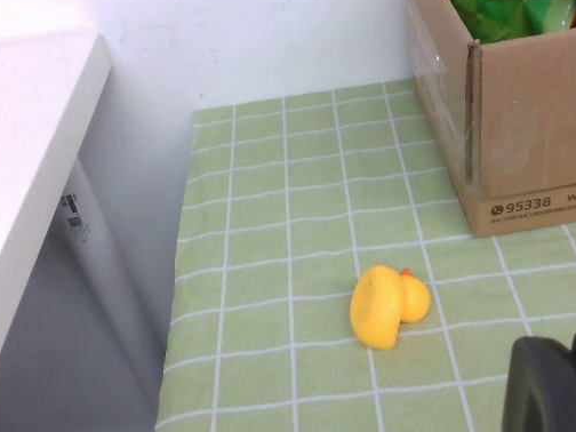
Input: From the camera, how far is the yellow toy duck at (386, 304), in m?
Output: That's 0.419 metres.
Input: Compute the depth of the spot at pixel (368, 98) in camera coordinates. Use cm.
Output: Looks like 65.9 centimetres.
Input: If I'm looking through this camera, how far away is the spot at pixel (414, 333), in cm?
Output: Somewhere near 43.6 centimetres.
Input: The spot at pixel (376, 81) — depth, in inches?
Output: 26.6 inches or so.
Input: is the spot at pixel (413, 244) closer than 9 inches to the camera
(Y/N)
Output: N
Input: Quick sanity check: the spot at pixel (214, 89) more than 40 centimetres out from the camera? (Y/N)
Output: Y
